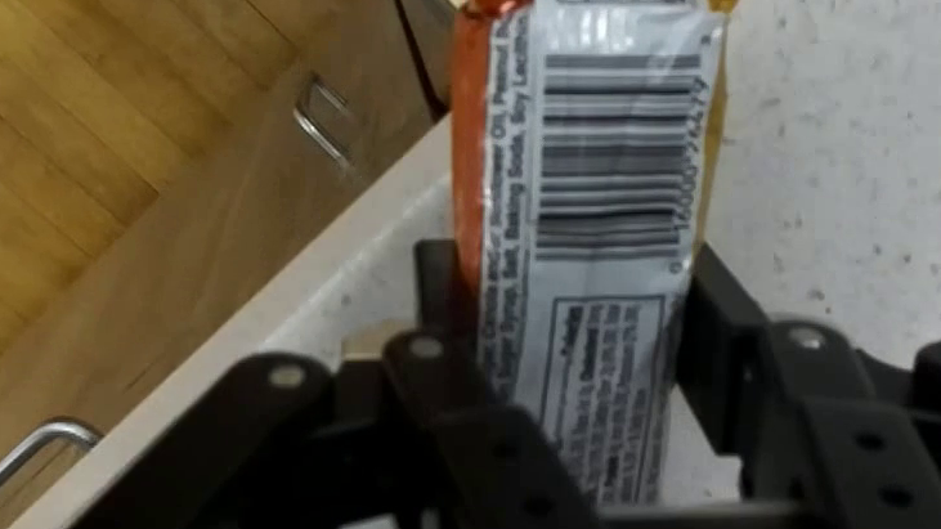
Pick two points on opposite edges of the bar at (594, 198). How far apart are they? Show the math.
Real size: about 3.8 cm
Edges: (452, 192), (700, 203)
Size in the image = sqrt((700 - 452)^2 + (203 - 192)^2) = 248 px
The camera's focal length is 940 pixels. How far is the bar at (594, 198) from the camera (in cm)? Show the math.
Distance from the camera = focal length * real size / size in the image = 940 * 3.8 / 248 = 14.4 cm
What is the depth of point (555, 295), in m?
0.145
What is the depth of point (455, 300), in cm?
14.8
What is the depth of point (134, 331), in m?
0.510
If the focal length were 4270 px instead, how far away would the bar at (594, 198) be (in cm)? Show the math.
Distance from the camera = focal length * real size / size in the image = 4270 * 3.8 / 248 = 65.4 cm
